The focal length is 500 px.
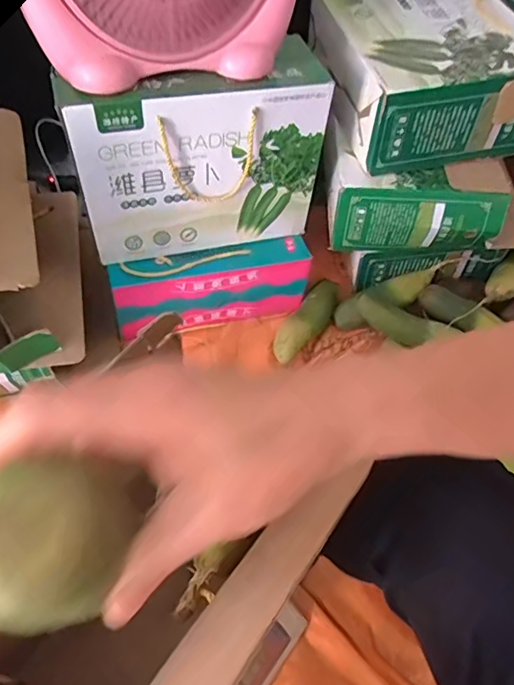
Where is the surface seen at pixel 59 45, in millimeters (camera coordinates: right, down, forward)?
(-220, -332, 554)

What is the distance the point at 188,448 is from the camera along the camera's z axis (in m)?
0.171

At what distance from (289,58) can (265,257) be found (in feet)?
0.974

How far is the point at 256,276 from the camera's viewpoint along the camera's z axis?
2.750 feet

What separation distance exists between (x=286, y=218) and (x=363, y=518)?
23.02 inches

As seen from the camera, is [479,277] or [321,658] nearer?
[321,658]

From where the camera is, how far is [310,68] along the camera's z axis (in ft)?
2.249

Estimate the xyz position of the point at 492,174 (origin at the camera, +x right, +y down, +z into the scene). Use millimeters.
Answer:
(380, -272, 800)

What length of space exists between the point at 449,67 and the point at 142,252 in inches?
20.49

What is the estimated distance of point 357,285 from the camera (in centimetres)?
95.7

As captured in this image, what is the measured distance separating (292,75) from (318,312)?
0.385 meters

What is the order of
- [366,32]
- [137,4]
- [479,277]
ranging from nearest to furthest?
[137,4], [366,32], [479,277]

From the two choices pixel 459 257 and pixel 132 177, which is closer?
pixel 132 177

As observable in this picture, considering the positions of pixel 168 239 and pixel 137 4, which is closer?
pixel 137 4

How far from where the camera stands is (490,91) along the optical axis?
69.6cm

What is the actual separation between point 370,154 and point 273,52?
0.206 metres

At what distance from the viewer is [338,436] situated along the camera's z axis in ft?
0.623

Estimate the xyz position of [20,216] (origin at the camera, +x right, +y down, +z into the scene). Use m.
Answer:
(-0.320, -0.171, 0.672)

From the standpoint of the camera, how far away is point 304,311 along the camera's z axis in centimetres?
87.3

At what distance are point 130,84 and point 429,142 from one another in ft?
1.434

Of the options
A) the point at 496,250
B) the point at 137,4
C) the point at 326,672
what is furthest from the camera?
the point at 496,250

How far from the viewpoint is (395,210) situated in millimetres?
788

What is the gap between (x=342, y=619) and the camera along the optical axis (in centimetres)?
66.4
